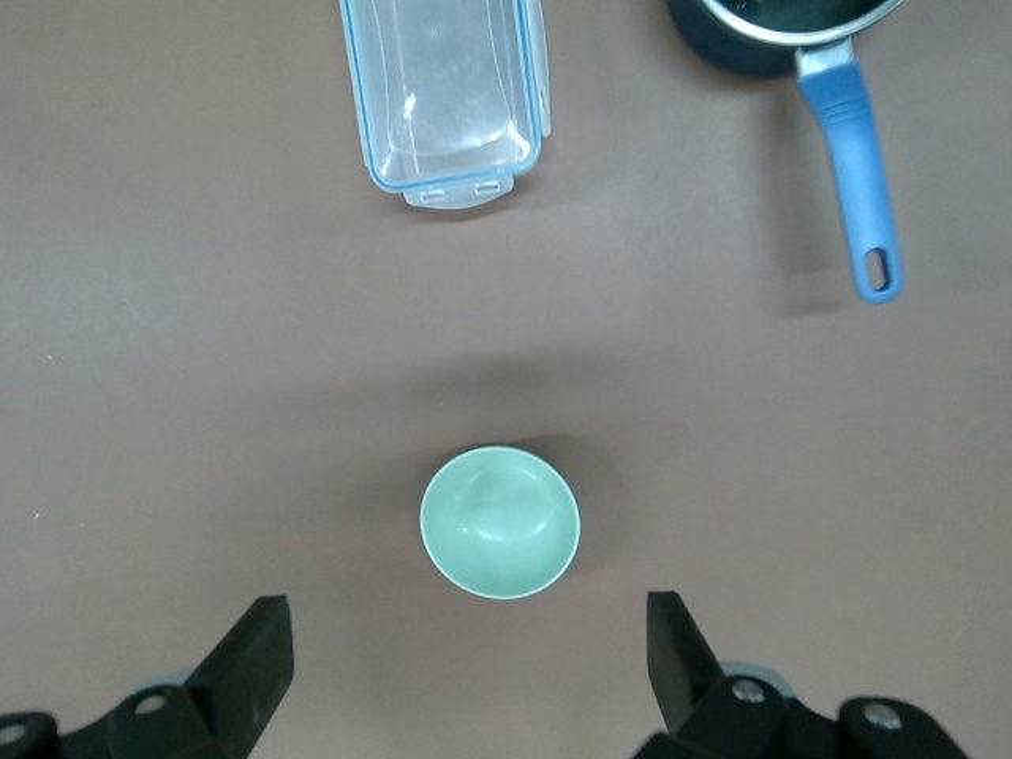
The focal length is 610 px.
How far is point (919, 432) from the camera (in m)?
0.507
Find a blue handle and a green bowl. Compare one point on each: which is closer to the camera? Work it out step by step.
Blue handle: at (834, 90), depth ≈ 39.7 cm
Green bowl: at (500, 514), depth ≈ 55.7 cm
Depths: 39.7 < 55.7
Answer: blue handle
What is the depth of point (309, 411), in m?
0.567
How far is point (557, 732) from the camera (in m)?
0.597
